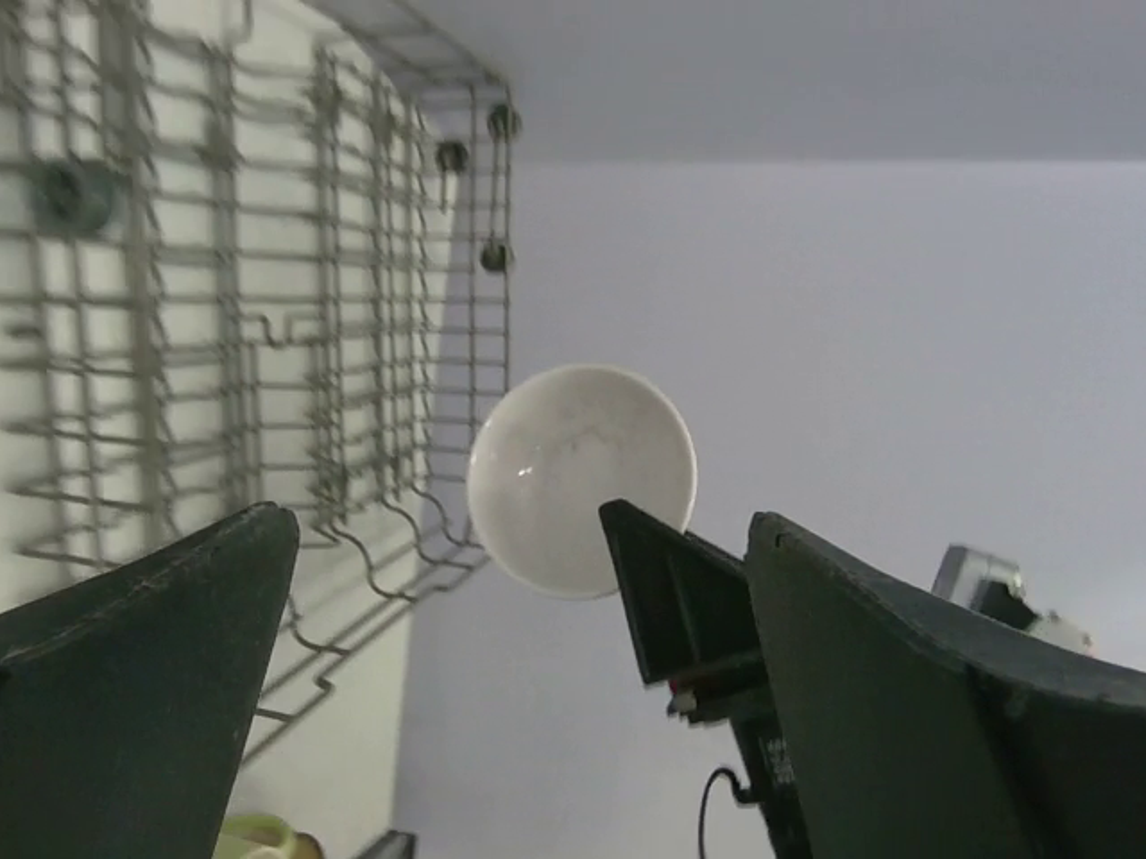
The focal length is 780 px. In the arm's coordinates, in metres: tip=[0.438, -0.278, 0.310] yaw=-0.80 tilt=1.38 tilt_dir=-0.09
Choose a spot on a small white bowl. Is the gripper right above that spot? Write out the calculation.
Small white bowl: pixel (582, 446)
Where the gripper would land: left of the image
Error right in the image ≈ 0.247 m
Error up in the image ≈ -0.035 m
Image right, in the arm's axes = (cos(yaw), sin(yaw)) = (cos(-0.80), sin(-0.80)) = (0.697, -0.717)
Image up, in the arm's axes = (-sin(yaw), cos(yaw)) = (0.717, 0.697)
Move = error right * image right + error up * image up = 0.247 * (0.697, -0.717) + (-0.035) * (0.717, 0.697) = (0.147, -0.201) m
Target = tip + move = (0.438, -0.278) + (0.147, -0.201) = (0.585, -0.479) m
Length of the move = sqrt(0.147^2 + (-0.201)^2) = 0.249 m
Lined up (within 0.02 m)? 0.249 >= 0.02, so no
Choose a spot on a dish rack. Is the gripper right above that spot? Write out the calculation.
Dish rack: pixel (255, 170)
Where the gripper would land: left of the image
Error right in the image ≈ 0.321 m
Error up in the image ≈ 0.119 m
Image right, in the arm's axes = (cos(yaw), sin(yaw)) = (cos(-0.80), sin(-0.80)) = (0.697, -0.717)
Image up, in the arm's axes = (-sin(yaw), cos(yaw)) = (0.717, 0.697)
Move = error right * image right + error up * image up = 0.321 * (0.697, -0.717) + 0.119 * (0.717, 0.697) = (0.309, -0.147) m
Target = tip + move = (0.438, -0.278) + (0.309, -0.147) = (0.747, -0.425) m
Length of the move = sqrt(0.309^2 + (-0.147)^2) = 0.342 m
Lined up (within 0.02 m)? 0.342 >= 0.02, so no
